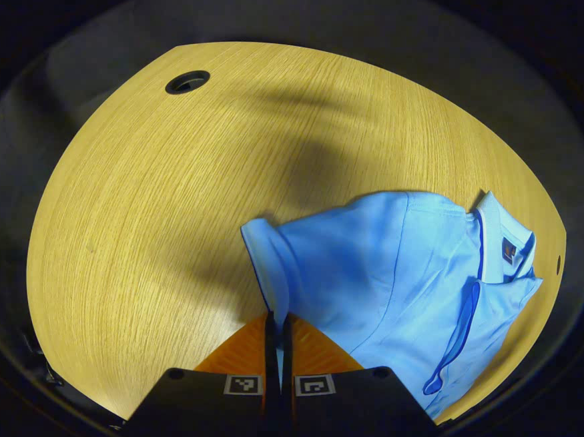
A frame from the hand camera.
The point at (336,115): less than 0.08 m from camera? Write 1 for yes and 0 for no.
0
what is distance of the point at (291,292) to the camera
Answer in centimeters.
13.8 cm
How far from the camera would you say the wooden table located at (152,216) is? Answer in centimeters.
14.7 cm
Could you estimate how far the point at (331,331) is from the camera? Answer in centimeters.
13.3 cm
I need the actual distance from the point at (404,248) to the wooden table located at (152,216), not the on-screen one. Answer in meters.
0.204 m
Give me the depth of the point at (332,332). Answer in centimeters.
13.3 cm
